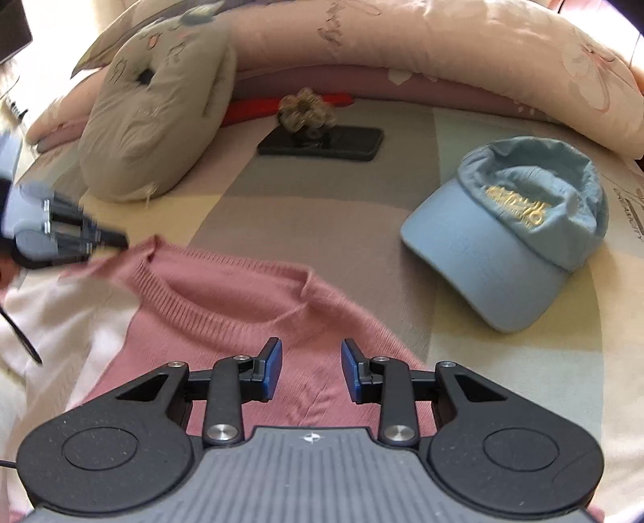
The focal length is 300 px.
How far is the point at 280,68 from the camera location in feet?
1.276

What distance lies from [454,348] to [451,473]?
0.171 meters

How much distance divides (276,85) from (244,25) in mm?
122

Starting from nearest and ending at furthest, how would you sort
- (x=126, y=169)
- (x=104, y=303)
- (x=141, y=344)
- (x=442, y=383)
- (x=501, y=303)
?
(x=442, y=383)
(x=501, y=303)
(x=141, y=344)
(x=104, y=303)
(x=126, y=169)

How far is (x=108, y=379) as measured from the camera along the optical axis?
0.217 meters

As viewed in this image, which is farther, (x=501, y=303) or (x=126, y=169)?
(x=126, y=169)

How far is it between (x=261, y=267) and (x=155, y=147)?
22.9cm

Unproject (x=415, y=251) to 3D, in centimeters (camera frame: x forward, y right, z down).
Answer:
(22.3, 8.0, -1.9)

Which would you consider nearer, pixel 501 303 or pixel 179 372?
pixel 179 372

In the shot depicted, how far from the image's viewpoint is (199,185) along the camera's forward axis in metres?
0.356

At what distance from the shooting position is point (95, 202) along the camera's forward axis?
1.306ft

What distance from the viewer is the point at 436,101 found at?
382 mm

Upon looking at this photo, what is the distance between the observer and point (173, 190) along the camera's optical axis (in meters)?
0.363

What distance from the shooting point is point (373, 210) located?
28.2cm

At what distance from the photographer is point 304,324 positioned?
217mm

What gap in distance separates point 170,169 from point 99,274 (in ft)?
0.531

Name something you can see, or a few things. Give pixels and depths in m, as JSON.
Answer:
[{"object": "light blue cap", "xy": [511, 225], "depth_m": 0.200}, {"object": "pink knit sweater", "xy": [241, 290], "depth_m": 0.243}, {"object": "black phone", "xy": [322, 143], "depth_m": 0.346}, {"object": "grey cat pillow", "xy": [153, 120], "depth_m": 0.317}, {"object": "long pink pillow", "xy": [442, 52], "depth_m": 0.300}]

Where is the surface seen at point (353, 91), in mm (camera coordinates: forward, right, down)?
(416, 67, -298)
